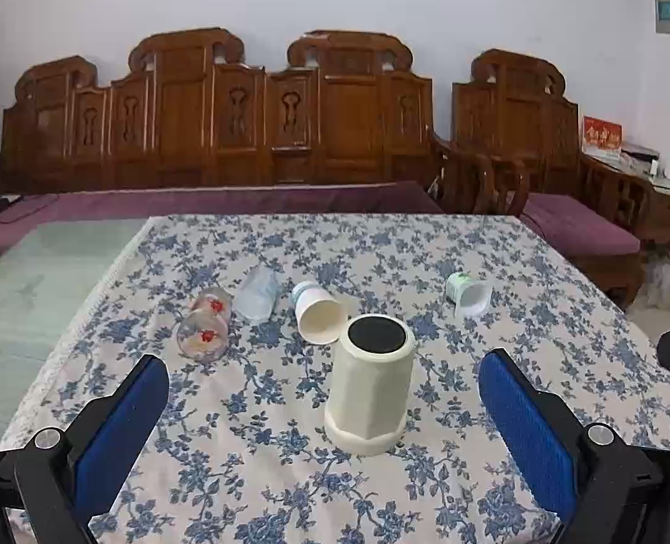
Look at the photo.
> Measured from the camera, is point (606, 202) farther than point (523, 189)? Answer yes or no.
yes
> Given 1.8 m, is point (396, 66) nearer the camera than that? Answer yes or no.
yes
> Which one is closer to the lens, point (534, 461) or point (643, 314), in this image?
point (534, 461)
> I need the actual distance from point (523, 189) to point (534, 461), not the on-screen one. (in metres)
1.15
